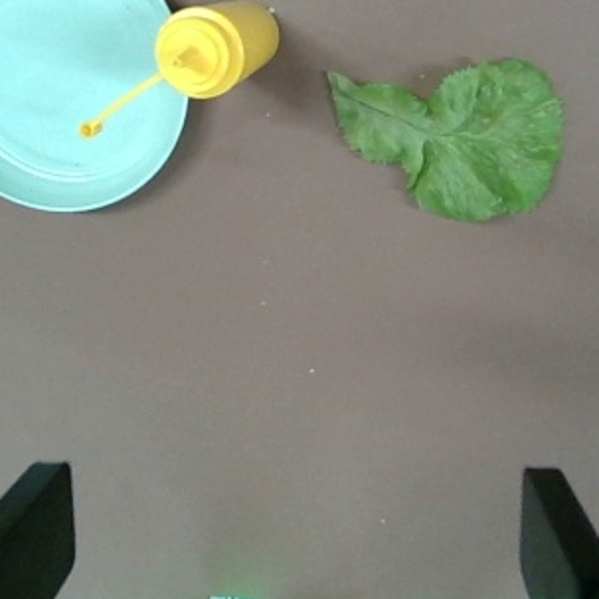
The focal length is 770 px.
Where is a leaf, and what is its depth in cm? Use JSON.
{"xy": [479, 145], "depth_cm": 53.6}
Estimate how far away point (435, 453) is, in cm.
61.9
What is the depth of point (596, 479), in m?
0.62
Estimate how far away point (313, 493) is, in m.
0.64
